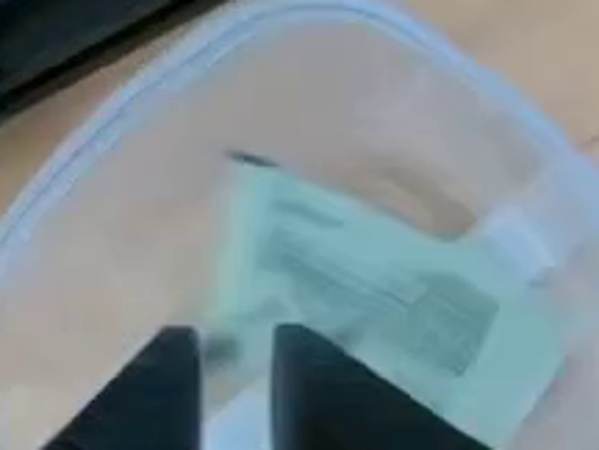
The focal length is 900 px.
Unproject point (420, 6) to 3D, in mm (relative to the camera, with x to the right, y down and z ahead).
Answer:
(20, -38, 164)

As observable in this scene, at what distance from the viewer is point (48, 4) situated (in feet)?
0.52

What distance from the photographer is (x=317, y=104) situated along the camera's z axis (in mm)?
166

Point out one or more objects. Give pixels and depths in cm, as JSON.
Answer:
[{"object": "cup", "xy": [70, 212], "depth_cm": 17.4}]

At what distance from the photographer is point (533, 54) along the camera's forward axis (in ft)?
0.53

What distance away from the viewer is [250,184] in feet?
0.54

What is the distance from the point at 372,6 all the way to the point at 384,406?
3.82 inches

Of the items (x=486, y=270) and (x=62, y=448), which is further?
(x=486, y=270)

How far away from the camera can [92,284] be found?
0.17 metres

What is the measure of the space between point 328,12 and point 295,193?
0.03 metres

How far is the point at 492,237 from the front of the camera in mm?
158

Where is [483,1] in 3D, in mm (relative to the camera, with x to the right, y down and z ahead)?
(30, -38, 162)

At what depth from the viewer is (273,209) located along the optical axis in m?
0.16

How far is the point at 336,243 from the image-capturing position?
0.16 metres

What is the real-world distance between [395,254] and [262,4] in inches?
2.05

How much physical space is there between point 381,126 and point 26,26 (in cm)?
6.7
